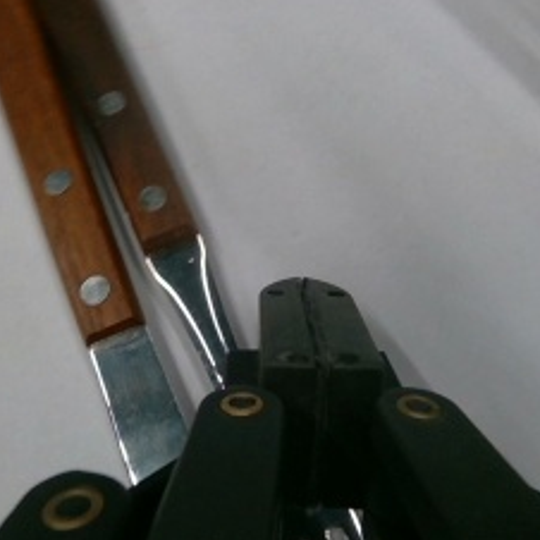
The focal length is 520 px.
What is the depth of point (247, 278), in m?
0.116
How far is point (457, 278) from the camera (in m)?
0.116
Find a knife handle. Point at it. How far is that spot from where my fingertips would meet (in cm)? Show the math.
Where the fingertips would meet: pixel (289, 312), depth ≈ 11.2 cm
Knife handle: pixel (77, 228), depth ≈ 11.1 cm
Ahead = object depth − fingertip depth = 11.1 − 11.2 = -0.1 cm
Right of the fingertips ≈ -4.5 cm
Down from the fingertips ≈ -1.8 cm
Distance = √(ahead² + right² + down²) = √((-0.1)² + (-4.5)² + (-1.8)²) = 4.8 cm
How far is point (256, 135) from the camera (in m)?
0.127
